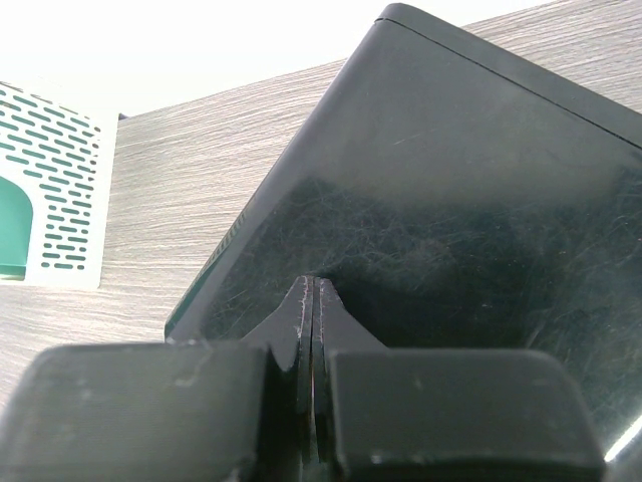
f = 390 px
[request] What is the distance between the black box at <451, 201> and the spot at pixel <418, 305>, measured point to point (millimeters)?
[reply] 36 millimeters
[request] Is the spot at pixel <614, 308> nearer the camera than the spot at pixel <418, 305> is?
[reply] Yes
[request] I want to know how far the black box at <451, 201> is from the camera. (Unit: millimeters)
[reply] 128 millimeters
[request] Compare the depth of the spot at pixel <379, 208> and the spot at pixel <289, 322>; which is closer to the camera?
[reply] The spot at pixel <289, 322>
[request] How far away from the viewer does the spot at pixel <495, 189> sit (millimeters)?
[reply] 122 millimeters
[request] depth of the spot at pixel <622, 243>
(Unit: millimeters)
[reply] 105 millimeters
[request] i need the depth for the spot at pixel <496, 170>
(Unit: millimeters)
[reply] 123 millimeters
